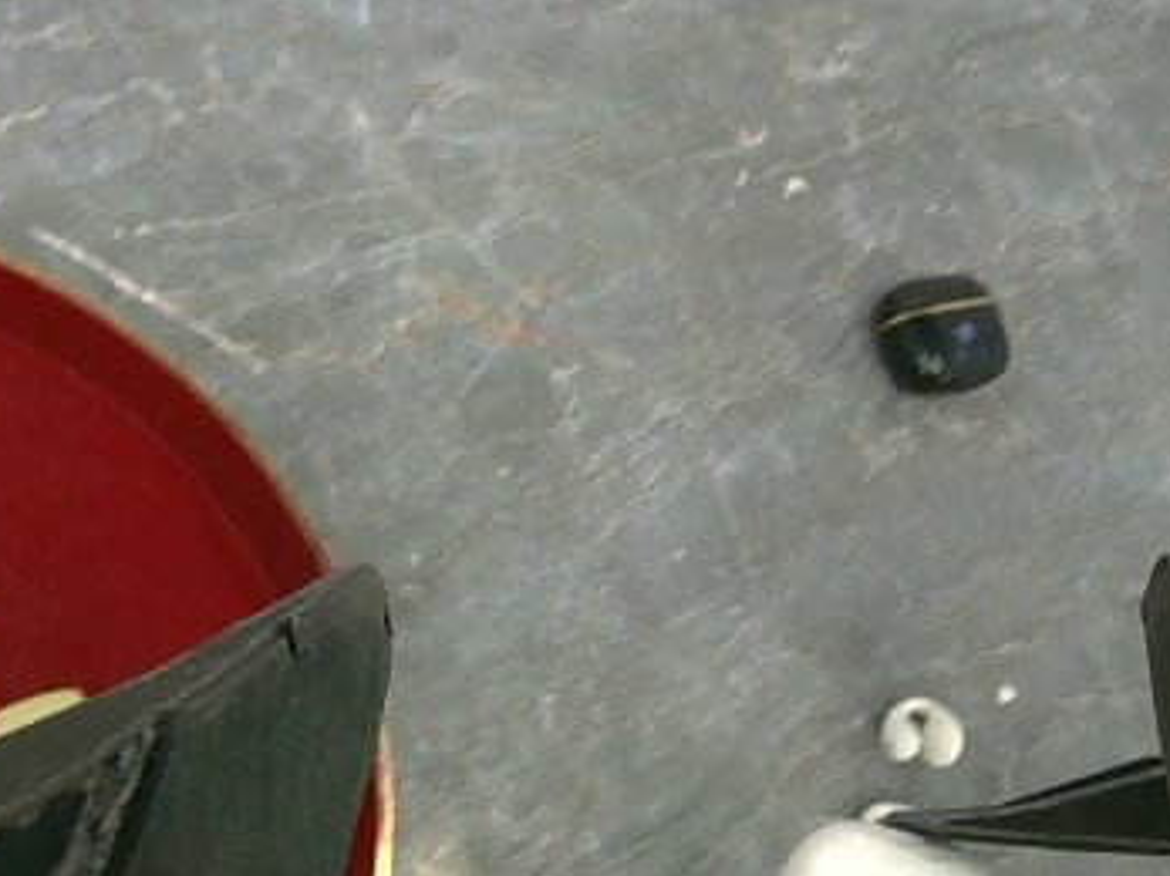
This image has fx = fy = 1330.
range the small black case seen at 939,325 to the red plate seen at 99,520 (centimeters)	28.1
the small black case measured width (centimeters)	5.0
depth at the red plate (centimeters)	33.8
